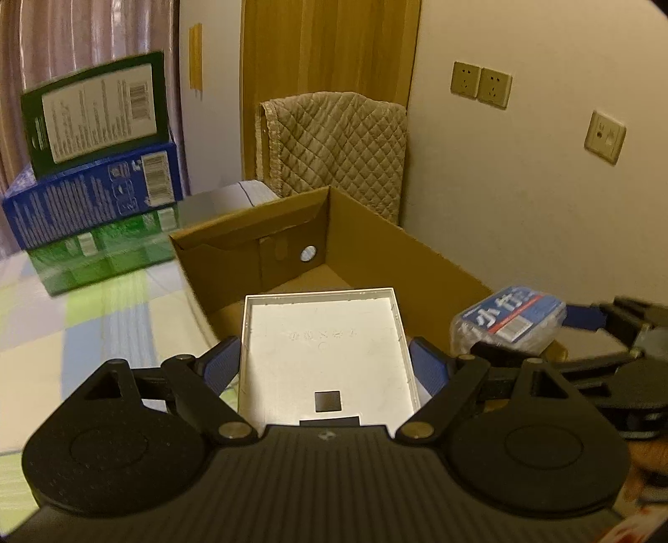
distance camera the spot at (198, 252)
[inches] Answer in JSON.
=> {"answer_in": 12.4}
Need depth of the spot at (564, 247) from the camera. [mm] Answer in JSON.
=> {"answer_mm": 571}
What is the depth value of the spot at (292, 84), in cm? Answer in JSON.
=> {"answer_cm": 59.3}
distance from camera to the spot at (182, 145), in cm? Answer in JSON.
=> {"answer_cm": 122.8}
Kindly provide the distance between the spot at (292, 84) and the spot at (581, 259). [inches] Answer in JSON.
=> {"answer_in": 30.0}
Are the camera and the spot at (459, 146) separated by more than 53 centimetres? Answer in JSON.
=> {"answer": true}
